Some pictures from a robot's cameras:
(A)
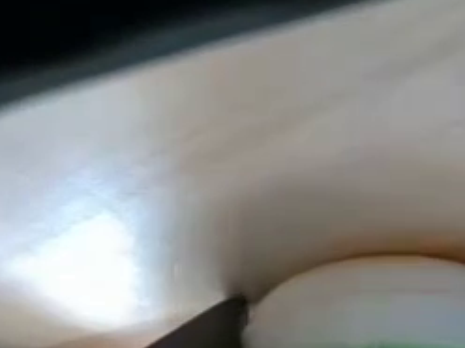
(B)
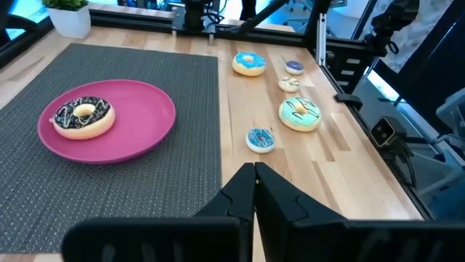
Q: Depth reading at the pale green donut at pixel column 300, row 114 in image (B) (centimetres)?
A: 44.0
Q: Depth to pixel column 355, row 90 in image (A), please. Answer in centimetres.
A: 6.0
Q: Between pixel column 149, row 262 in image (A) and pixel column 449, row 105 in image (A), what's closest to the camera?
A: pixel column 449, row 105 in image (A)
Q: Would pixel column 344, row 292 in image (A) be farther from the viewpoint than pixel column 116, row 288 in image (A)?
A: No
